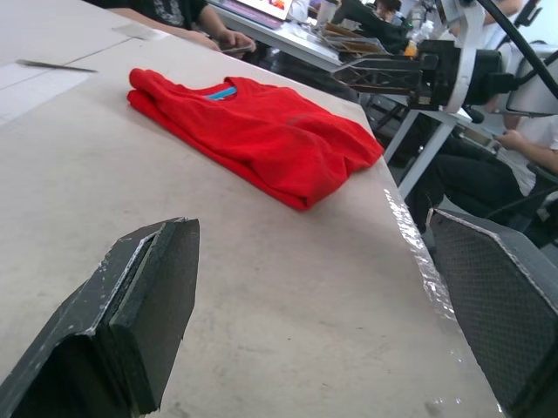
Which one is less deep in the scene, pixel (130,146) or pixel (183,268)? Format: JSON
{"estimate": "pixel (183,268)"}
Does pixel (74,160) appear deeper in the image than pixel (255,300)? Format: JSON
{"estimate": true}
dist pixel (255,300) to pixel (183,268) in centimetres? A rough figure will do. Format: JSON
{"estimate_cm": 11}
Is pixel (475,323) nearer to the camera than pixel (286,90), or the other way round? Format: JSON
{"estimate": "pixel (475,323)"}
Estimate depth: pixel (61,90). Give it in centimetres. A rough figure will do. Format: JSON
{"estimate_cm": 30}
